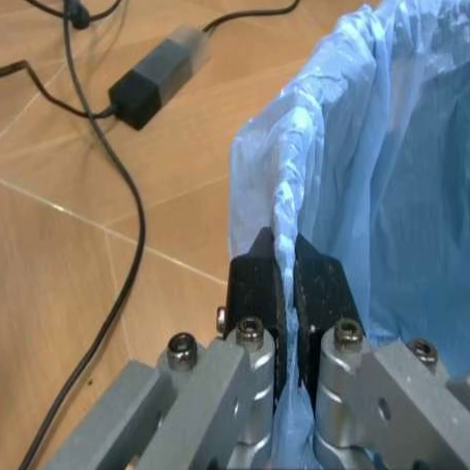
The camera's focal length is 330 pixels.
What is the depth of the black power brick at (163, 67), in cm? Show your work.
Actual size ≈ 18.5 cm
Edge pixels: (116, 118), (200, 30)
Size in pixels = √((200 − 116)² + (118 − 30)²) = 122 px
Depth = focal length × actual size / size in pixels = 330 × 18.5 / 122 = 50.0 cm
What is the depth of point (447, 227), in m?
0.19
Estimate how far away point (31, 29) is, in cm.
56.2
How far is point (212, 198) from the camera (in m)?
0.42
